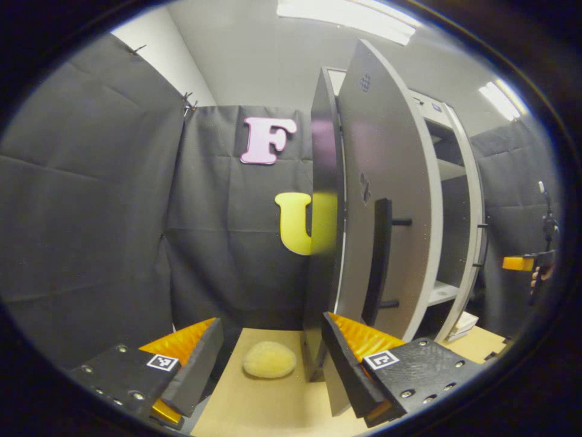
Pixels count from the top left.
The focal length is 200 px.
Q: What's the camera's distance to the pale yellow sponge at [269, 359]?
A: 47.5cm.
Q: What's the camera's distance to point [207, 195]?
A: 76.9cm.
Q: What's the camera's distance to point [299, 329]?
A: 79.3cm.
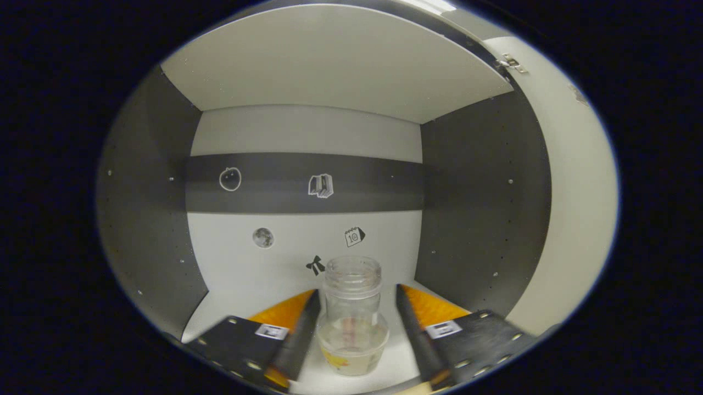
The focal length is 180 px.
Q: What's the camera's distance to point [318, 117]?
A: 29.9cm.
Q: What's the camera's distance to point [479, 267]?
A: 21.8cm.
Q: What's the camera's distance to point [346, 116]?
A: 31.5cm.
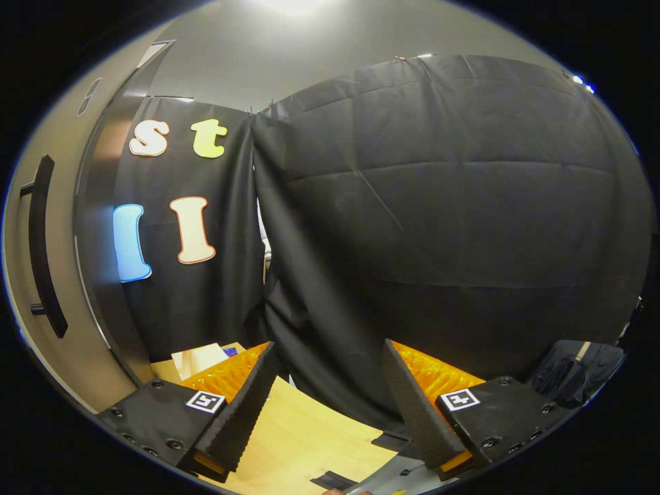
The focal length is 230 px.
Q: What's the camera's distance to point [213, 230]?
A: 85.6cm.
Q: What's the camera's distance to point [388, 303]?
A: 65.3cm.
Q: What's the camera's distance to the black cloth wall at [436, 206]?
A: 51.8cm.
